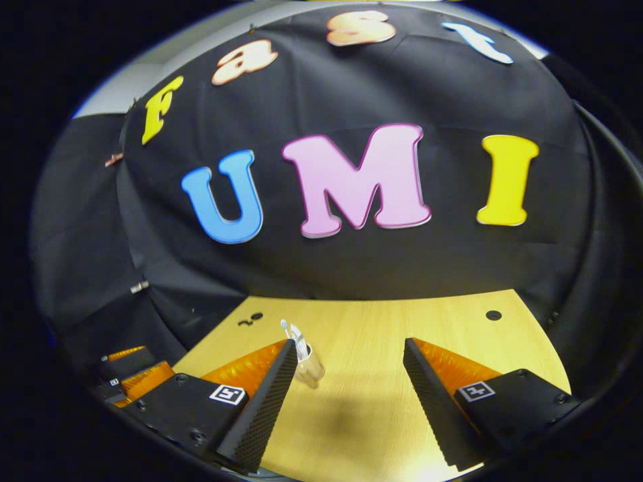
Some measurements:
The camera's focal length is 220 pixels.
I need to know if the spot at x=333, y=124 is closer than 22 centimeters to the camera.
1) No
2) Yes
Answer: 1
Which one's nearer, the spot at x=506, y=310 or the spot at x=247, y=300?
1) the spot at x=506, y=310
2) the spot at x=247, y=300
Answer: 1
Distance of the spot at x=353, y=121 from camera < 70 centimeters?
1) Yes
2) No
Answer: 1
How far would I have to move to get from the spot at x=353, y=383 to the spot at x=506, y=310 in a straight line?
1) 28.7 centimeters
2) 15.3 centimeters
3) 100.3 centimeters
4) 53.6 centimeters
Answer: 4
